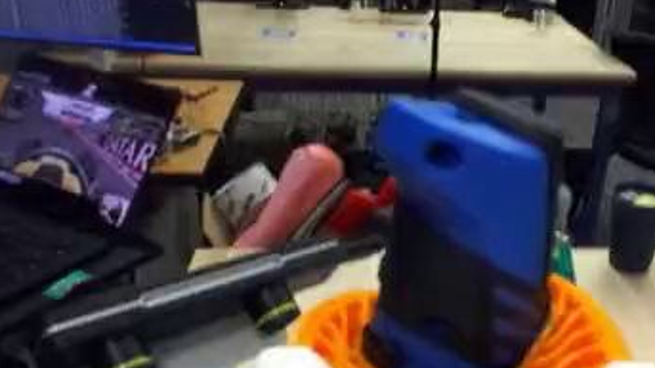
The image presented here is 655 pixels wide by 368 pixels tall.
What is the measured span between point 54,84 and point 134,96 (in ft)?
0.42

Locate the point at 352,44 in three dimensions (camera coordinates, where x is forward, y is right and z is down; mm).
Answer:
(2121, 79, -411)

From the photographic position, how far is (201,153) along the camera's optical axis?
1.35 m

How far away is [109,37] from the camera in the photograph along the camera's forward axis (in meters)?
1.49

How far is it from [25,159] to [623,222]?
30.79 inches

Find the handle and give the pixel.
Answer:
(468, 246)

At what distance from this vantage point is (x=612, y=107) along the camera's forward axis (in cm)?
194.0

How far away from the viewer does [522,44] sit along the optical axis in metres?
2.19

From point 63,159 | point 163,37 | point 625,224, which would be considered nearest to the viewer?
point 625,224

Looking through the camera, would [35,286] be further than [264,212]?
No

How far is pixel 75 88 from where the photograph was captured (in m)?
1.01

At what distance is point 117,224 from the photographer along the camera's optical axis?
92.7cm

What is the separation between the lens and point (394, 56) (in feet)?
6.63

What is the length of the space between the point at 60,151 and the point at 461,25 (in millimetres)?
1722

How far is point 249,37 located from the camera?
218.3 centimetres

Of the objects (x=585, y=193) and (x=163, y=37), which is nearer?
(x=163, y=37)

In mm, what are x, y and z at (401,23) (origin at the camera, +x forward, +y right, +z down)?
(2409, 257, -544)

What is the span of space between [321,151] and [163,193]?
0.36m
